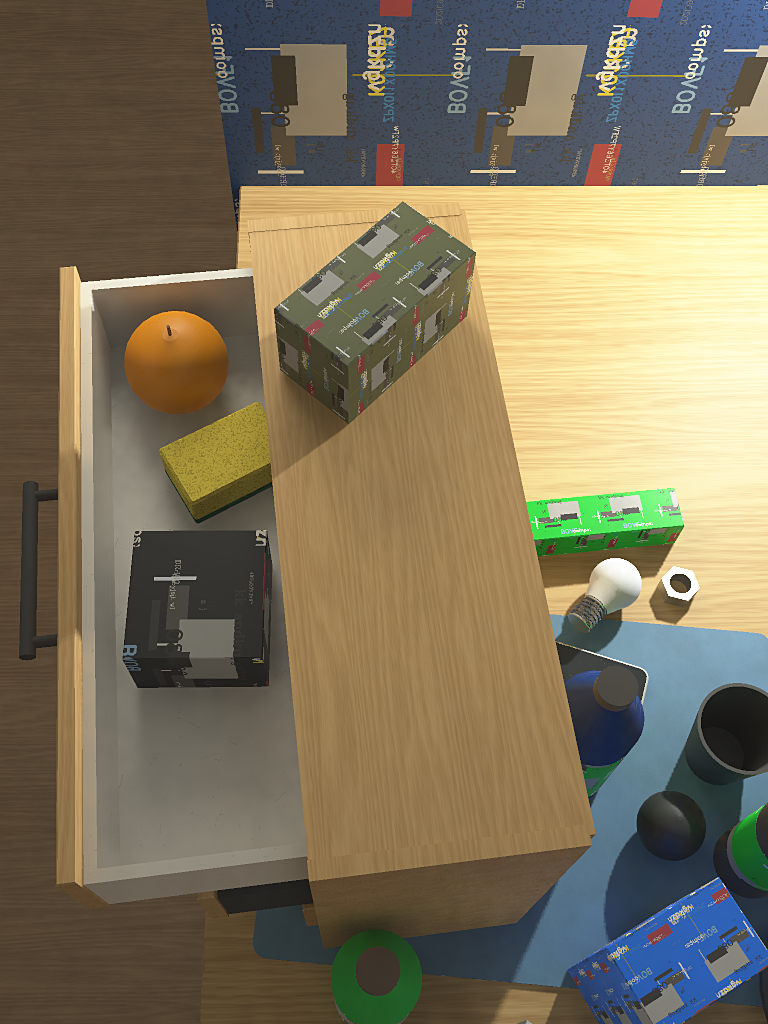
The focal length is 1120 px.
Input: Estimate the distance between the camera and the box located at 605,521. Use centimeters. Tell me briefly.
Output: 106.8 centimeters or so.
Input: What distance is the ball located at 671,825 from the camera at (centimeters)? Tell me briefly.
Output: 91.8 centimeters, roughly.
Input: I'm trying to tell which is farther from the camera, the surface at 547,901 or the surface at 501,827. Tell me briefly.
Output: I think the surface at 547,901.
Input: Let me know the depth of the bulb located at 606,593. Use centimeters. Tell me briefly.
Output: Maybe 102.9 centimeters.
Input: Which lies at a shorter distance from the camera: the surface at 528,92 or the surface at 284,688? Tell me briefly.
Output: Going with the surface at 284,688.
